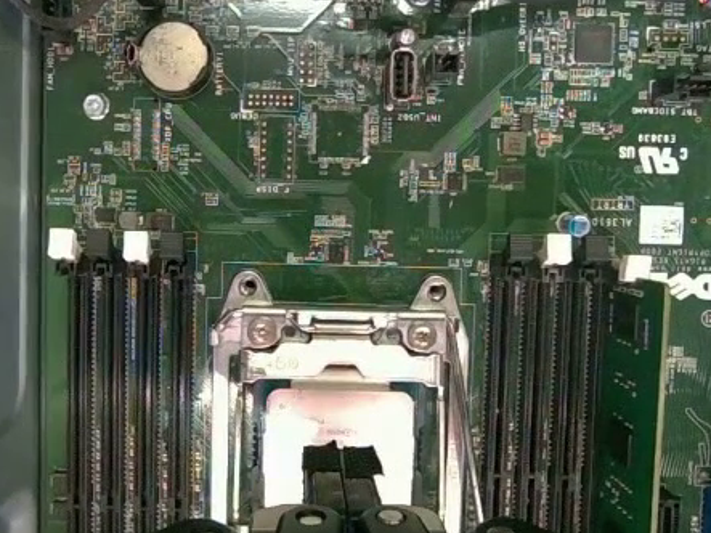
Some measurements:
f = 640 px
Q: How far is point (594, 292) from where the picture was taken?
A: About 7.6 inches.
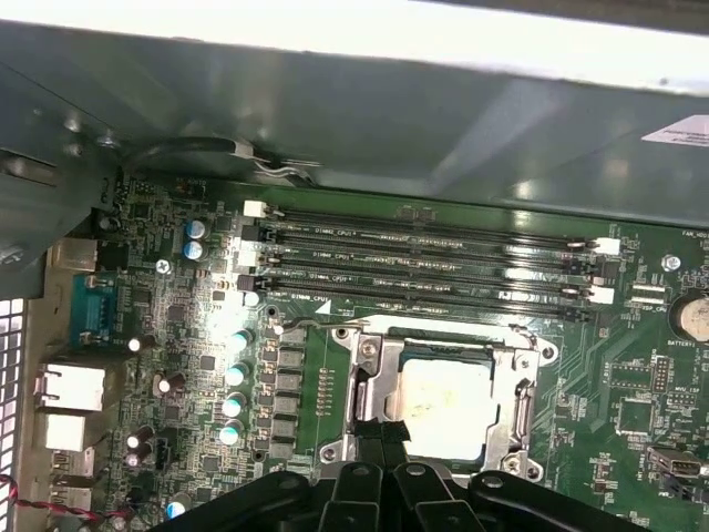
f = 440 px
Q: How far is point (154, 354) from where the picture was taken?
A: About 7.8 inches.
